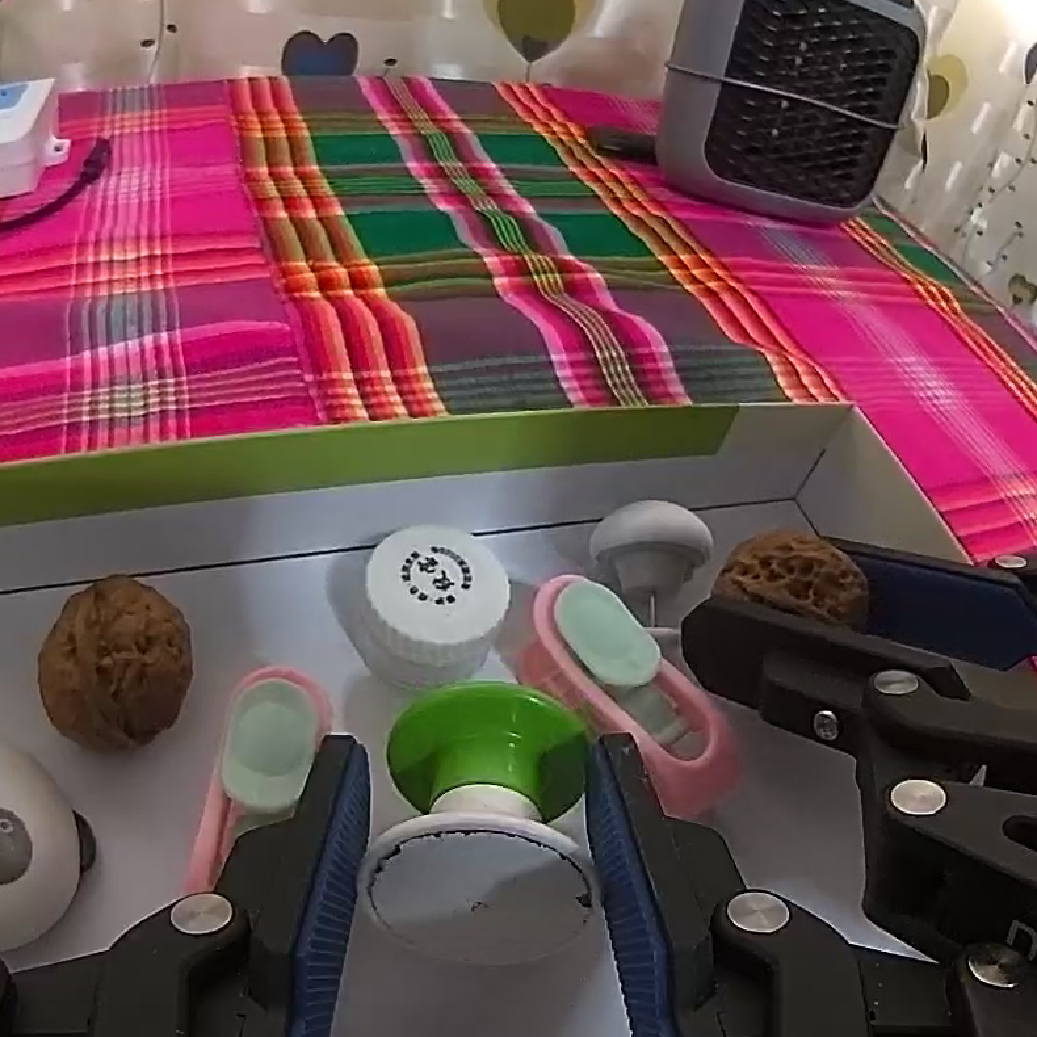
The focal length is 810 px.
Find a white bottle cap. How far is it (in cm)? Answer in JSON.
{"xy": [436, 599], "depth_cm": 14.2}
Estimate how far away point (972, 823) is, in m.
0.072
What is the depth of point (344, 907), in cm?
9.3
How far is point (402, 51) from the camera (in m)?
0.400
